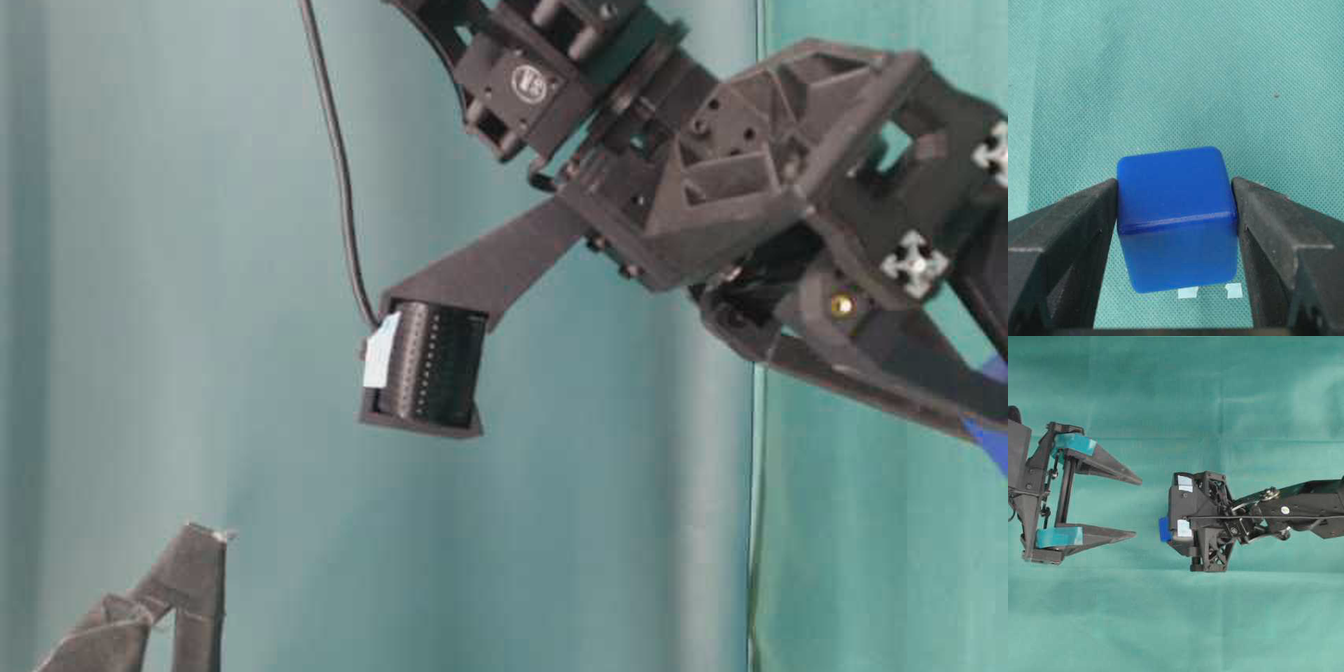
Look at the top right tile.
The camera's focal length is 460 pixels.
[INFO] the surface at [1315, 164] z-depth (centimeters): 22
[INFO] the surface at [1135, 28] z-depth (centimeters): 24
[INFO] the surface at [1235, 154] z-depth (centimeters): 22
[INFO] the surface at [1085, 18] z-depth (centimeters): 24
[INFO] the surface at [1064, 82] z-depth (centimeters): 23
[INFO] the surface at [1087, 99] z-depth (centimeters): 23
